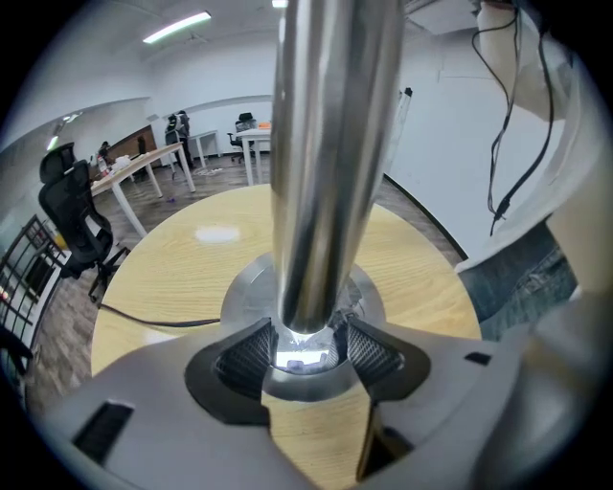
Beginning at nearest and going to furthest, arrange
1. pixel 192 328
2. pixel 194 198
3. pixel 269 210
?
pixel 192 328
pixel 269 210
pixel 194 198

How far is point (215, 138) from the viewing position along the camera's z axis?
2.78 meters

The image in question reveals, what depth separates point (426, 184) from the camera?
176.4cm

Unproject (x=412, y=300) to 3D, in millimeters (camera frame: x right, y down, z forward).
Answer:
(139, 73, 165)

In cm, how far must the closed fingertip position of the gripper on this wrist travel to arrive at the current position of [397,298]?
12.5

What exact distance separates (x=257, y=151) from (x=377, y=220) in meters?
1.91

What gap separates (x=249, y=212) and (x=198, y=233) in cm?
10.3

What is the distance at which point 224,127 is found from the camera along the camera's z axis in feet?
8.71

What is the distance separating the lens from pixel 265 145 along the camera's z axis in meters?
3.10

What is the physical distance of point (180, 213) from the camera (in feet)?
0.84

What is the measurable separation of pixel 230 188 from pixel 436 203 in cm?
300.7

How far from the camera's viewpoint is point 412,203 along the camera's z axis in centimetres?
205.4

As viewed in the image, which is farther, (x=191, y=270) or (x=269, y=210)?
(x=269, y=210)

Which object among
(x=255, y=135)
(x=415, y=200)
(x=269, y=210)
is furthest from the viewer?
(x=415, y=200)

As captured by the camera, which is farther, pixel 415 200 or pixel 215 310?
pixel 415 200

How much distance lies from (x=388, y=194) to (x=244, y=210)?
2442 mm

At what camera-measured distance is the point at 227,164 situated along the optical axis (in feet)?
8.81

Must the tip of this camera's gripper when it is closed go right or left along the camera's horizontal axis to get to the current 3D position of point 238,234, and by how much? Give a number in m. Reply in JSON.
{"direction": "left", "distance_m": 0.127}

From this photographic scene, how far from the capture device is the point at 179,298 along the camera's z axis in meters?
0.14

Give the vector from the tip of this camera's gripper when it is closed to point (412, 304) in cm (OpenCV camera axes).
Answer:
(12.9, 2.4, 5.1)

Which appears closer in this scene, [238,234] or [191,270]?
[191,270]

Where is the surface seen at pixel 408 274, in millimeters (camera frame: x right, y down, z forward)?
(153, 42, 195)

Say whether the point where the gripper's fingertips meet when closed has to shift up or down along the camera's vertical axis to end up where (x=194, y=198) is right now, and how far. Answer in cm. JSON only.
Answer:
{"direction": "up", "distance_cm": 72.1}

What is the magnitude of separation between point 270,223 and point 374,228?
0.641ft

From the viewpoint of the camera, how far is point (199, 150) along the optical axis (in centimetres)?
230.8

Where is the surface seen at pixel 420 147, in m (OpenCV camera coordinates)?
(1.823, -1.635, 1.751)

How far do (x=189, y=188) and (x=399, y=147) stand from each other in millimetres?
3827
